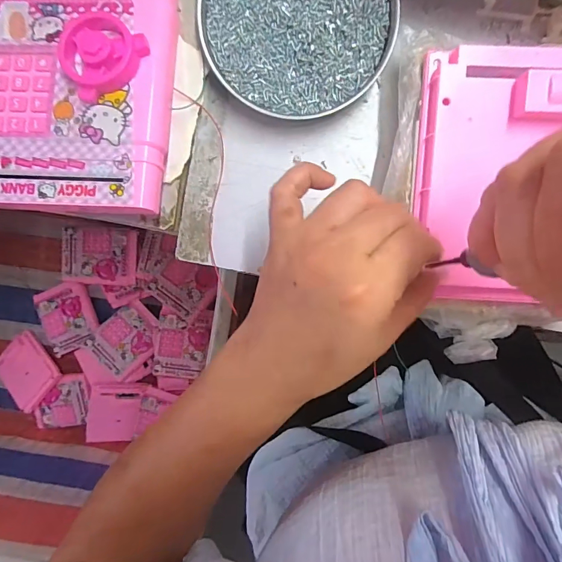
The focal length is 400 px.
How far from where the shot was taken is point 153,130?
0.27m

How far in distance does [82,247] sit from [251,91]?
75.4 cm

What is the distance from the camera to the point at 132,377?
0.97m

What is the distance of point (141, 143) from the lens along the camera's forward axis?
0.26m

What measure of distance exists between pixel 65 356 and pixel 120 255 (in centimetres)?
30.0

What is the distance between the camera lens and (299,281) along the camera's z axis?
0.19 metres

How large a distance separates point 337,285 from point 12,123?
0.816 feet

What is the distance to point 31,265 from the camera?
3.290 ft

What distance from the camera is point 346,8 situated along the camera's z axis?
11.09 inches

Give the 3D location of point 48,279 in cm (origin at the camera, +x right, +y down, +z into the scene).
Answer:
(-59.7, -0.3, 103.7)

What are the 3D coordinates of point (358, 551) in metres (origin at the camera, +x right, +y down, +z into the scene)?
(0.041, 0.143, 0.208)

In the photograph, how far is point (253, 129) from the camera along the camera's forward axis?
1.009 feet

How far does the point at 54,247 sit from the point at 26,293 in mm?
145

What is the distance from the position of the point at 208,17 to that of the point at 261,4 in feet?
0.13

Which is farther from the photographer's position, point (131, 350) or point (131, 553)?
point (131, 350)

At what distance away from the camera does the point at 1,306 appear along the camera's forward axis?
102.6 cm

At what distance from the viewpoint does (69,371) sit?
1.00 meters

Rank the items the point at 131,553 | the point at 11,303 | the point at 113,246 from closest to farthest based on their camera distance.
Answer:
the point at 131,553 < the point at 113,246 < the point at 11,303

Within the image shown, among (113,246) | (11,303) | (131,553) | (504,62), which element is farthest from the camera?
(11,303)

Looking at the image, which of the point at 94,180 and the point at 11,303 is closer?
the point at 94,180

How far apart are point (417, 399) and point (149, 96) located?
1.084 ft

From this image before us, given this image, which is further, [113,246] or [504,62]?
[113,246]

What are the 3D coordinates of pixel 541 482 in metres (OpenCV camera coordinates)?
(0.143, 0.111, 0.214)
